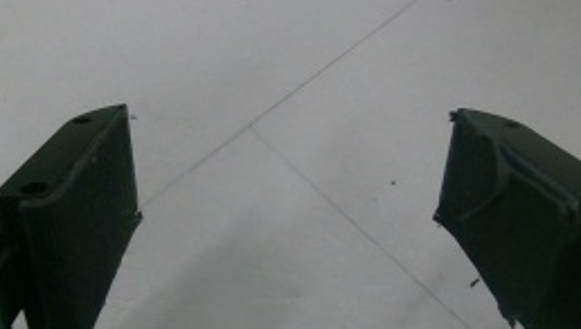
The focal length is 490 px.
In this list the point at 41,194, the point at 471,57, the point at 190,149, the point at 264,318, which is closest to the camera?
the point at 41,194

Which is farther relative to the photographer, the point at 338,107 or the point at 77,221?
the point at 338,107

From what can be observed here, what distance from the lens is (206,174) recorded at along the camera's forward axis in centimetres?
14.8

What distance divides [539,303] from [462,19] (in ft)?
0.426

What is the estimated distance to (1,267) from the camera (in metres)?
0.072

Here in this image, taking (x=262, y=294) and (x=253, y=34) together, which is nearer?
(x=262, y=294)

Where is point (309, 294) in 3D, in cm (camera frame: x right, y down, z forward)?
(0.5, 3.5, 13.1)

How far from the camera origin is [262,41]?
0.580 feet

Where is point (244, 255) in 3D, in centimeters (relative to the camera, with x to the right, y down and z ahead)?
(-1.3, 2.6, 13.6)

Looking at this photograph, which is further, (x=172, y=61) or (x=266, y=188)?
(x=172, y=61)

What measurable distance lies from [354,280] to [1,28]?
0.503 feet

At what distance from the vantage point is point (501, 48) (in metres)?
0.179

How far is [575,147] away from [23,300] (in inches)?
6.27

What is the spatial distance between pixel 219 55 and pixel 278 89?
0.083ft

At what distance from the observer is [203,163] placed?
0.493ft

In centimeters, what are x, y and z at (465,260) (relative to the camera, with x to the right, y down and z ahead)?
(4.8, 2.7, 13.9)

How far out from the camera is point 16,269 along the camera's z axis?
0.075 m

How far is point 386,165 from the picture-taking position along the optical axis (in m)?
0.153

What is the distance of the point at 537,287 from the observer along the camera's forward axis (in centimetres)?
8.3

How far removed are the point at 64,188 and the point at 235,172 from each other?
76mm

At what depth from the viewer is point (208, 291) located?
0.130 m

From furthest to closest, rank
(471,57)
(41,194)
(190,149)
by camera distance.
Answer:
(471,57) → (190,149) → (41,194)

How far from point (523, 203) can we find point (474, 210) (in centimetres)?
1.6
